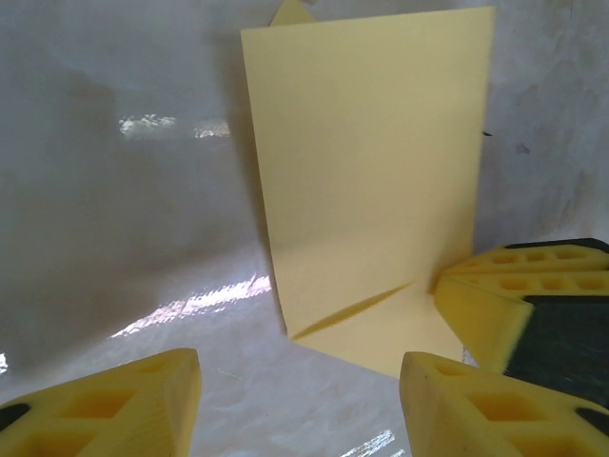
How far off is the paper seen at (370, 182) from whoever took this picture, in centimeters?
13.9cm
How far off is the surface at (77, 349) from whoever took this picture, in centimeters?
10.1cm
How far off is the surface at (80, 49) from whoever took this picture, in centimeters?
8.5cm
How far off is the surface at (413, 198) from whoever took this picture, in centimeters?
15.0cm
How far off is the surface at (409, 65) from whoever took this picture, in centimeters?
13.5cm
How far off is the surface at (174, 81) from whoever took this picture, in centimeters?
9.7cm
